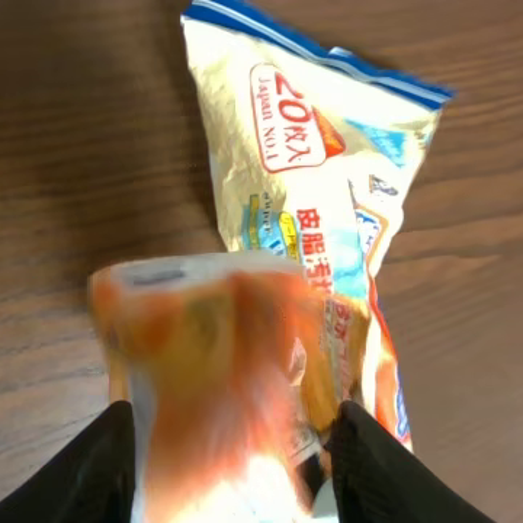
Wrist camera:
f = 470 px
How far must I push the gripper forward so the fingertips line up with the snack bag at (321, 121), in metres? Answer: About 0.09 m
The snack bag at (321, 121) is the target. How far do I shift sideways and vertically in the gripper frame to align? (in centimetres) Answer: Right: 3 cm and up: 5 cm
